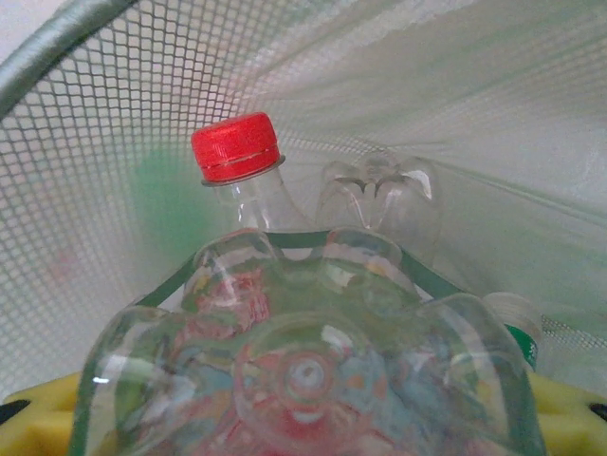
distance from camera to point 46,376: 4.9 in
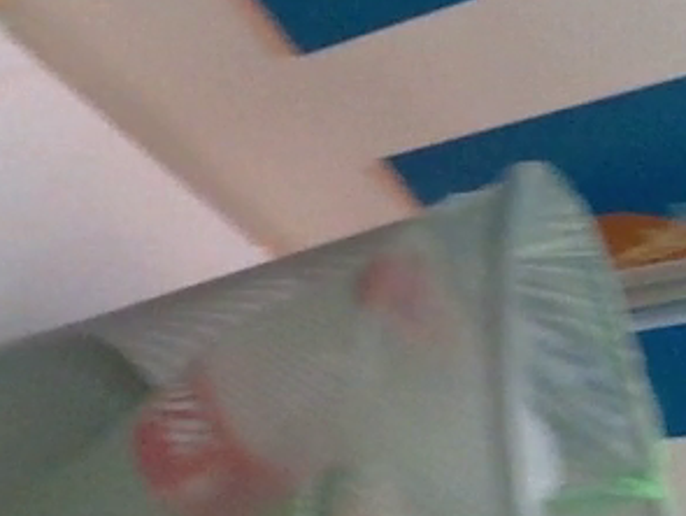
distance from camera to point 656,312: 32.2 in
